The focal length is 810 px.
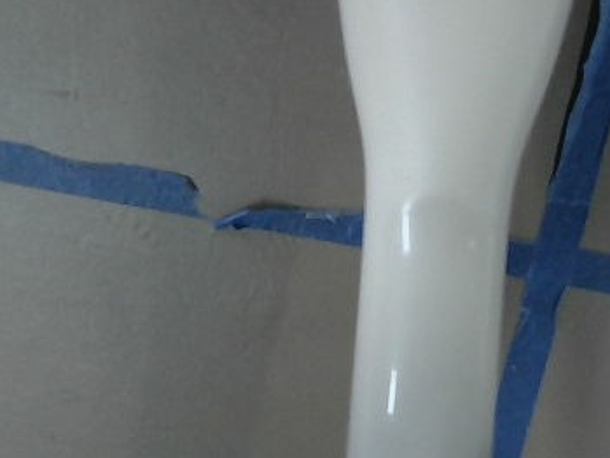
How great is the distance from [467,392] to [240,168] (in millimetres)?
84

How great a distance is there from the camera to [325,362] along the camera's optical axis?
7.93 inches

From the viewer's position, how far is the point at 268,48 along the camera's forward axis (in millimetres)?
176

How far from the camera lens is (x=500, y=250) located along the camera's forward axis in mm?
126

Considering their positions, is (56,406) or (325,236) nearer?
(325,236)

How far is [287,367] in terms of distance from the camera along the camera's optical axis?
20.3 centimetres

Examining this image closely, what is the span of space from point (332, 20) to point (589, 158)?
64mm

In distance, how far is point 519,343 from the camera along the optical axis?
0.192 m

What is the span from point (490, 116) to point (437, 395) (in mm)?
43

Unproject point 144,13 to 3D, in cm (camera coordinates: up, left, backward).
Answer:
(4.6, 3.4, -17.8)

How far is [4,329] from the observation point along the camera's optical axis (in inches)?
8.30

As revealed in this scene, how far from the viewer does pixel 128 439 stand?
21.8cm

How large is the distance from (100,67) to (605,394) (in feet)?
0.462

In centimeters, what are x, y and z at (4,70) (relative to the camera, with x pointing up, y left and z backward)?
(3.5, 6.6, -18.7)

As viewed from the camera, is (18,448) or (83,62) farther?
(18,448)

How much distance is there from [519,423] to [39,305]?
0.401ft

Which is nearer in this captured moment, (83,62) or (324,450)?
(83,62)

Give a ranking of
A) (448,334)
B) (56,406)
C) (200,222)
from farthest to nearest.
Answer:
(56,406)
(200,222)
(448,334)

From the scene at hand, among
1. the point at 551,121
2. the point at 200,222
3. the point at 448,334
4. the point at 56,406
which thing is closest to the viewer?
the point at 448,334

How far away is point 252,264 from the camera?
195 mm

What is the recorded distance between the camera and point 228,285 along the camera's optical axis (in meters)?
0.198

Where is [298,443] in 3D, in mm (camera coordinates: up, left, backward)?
(-55, 2, -211)

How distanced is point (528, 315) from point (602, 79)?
0.058m
